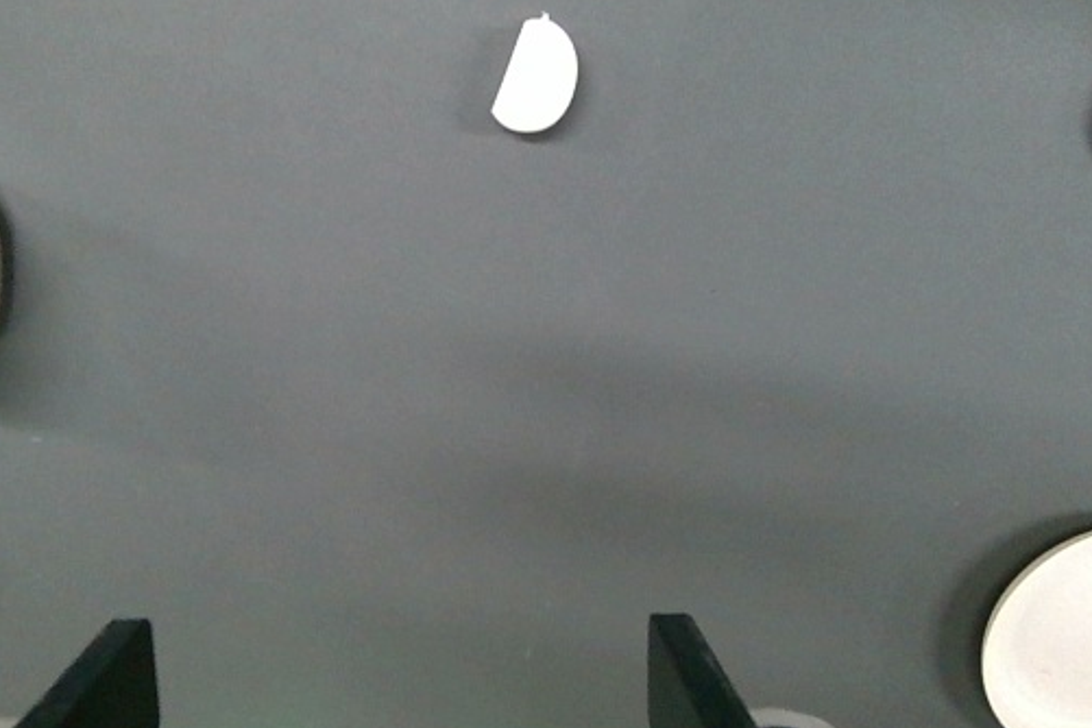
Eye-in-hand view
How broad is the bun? Around 1.6 inches
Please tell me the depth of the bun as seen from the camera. Around 19.2 inches
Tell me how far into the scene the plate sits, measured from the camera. Around 23.3 inches
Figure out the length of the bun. Around 2.6 inches
